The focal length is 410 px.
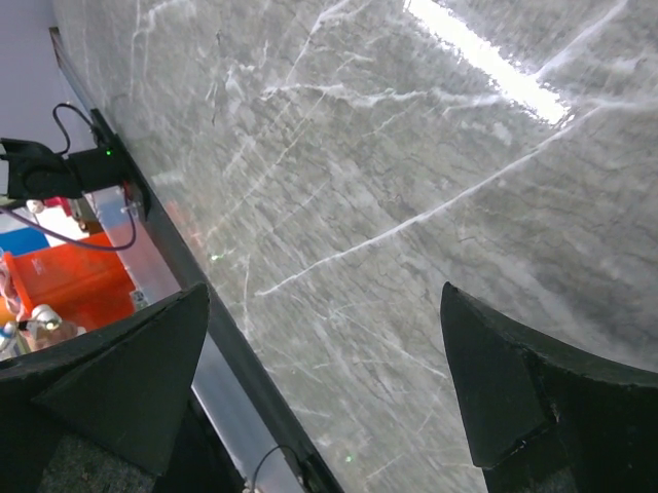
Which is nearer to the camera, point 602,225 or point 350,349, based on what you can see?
point 602,225

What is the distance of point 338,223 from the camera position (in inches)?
9.55

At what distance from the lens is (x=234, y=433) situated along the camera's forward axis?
0.738m

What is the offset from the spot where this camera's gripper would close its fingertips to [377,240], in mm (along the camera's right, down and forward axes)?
(28, -20, 71)

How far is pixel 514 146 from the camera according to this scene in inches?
5.62

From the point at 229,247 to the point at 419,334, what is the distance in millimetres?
242

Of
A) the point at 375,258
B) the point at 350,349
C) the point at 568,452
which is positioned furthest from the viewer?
the point at 350,349

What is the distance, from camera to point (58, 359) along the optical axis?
0.079m

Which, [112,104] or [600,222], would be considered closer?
[600,222]

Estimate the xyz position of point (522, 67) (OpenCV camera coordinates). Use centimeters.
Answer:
(6.1, -5.8, 13.1)

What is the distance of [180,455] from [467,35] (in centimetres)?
115.4

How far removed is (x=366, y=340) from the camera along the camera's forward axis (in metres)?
0.267

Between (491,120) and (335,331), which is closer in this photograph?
(491,120)

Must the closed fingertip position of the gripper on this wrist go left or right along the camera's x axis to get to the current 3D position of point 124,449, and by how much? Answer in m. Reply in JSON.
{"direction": "left", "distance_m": 0.043}

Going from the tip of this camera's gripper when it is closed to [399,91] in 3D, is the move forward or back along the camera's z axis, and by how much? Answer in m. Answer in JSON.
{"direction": "forward", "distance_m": 0.023}

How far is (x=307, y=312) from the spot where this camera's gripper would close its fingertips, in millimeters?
175

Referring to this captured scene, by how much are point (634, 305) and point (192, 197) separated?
401 mm

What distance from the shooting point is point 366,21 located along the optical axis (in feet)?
0.564

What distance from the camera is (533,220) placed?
0.485ft

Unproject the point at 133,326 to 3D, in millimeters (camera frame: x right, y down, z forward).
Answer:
(-52, 21, 102)

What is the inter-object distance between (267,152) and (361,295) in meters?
0.116

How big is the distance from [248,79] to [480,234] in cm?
18.3

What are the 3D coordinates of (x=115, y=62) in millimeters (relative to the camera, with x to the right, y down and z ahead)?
(-262, -216, 472)

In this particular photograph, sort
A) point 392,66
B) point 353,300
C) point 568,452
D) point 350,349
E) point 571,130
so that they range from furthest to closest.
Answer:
point 350,349 → point 353,300 → point 392,66 → point 571,130 → point 568,452

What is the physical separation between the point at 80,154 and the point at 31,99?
12.42 inches

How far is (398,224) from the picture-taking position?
0.666ft

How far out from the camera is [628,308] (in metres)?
0.133
